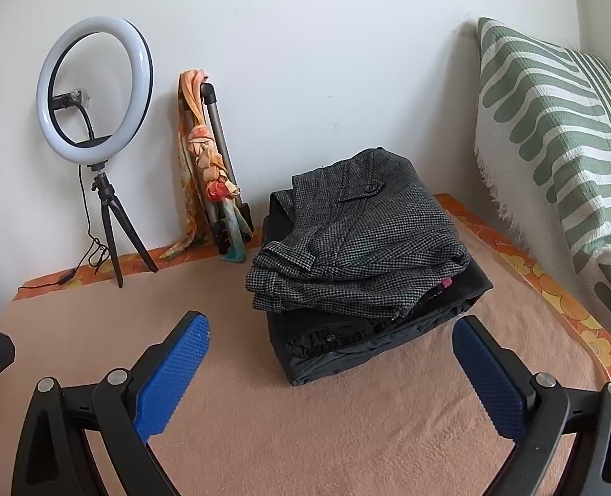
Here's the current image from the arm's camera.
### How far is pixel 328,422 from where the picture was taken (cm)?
roughly 25.2 centimetres

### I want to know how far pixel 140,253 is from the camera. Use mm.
roughly 490 millimetres

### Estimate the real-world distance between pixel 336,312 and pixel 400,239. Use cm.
roughly 9.4 centimetres

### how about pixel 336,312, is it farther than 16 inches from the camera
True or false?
false

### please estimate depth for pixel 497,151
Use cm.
roughly 45.0 centimetres

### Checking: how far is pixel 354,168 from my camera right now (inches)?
roughly 16.2 inches

